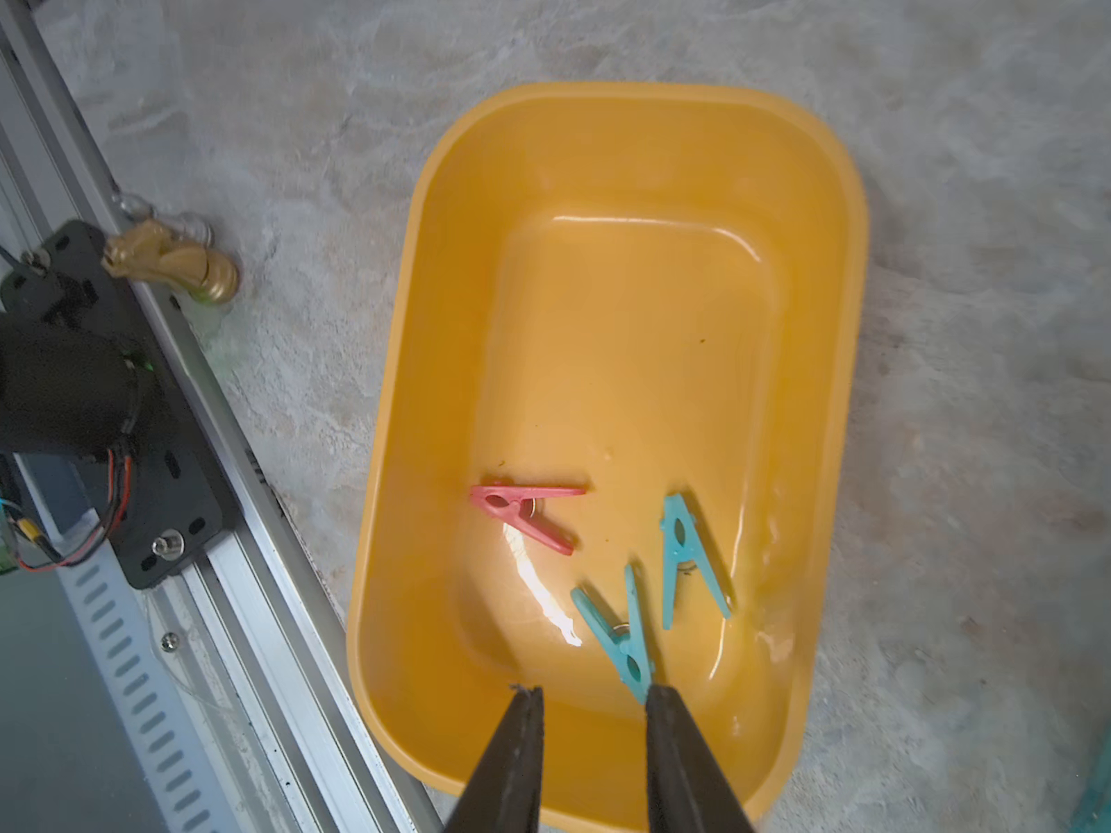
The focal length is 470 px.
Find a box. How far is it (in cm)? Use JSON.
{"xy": [453, 287], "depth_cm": 22.2}
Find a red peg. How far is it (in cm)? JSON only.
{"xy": [525, 517], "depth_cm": 22.8}
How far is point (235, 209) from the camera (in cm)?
28.0
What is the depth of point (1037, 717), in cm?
19.6
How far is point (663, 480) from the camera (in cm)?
22.4
